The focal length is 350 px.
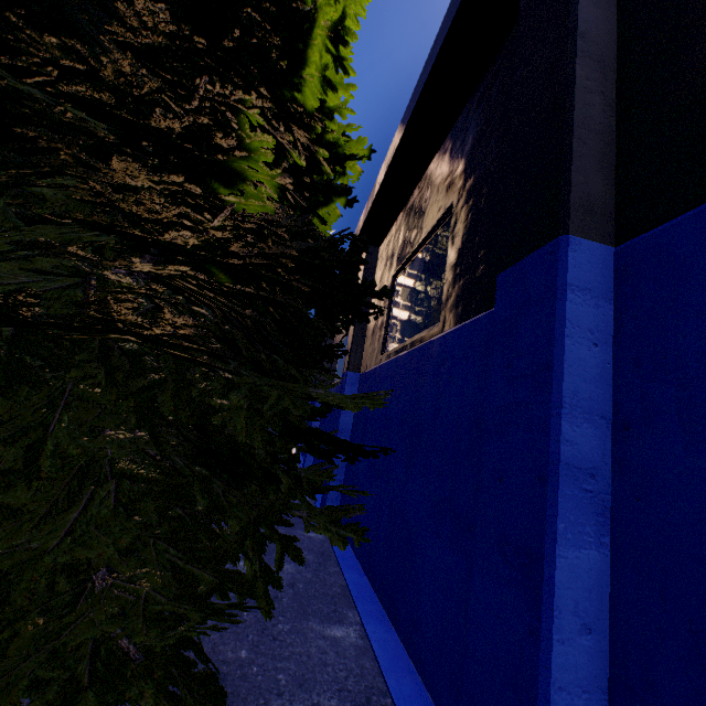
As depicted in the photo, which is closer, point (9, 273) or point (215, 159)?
point (215, 159)

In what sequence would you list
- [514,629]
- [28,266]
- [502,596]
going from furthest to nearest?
1. [28,266]
2. [502,596]
3. [514,629]

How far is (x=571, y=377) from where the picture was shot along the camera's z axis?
277 centimetres

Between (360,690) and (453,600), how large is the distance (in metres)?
1.67

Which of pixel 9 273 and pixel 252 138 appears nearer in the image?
pixel 252 138

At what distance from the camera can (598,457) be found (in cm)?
270

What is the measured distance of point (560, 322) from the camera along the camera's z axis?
2.86m

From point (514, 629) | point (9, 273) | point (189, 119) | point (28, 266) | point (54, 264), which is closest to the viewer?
point (189, 119)

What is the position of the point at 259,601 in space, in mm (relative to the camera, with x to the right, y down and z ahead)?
(-895, 2388, 3389)

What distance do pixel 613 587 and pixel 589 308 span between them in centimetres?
208

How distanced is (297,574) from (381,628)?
2297 mm

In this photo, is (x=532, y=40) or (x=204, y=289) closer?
(x=204, y=289)

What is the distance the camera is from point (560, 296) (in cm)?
291

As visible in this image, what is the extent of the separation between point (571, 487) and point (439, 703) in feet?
12.0

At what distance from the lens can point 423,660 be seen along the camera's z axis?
480 centimetres

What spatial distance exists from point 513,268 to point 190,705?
15.7 ft

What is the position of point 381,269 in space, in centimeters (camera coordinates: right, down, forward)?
(101, -299, 1266)

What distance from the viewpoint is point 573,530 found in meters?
2.55

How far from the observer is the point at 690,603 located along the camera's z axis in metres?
2.06

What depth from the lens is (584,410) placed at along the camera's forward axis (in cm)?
274

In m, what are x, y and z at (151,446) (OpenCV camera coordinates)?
(-1.87, 0.87, 3.29)

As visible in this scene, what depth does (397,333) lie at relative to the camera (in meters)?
9.49

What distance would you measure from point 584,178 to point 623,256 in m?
0.79
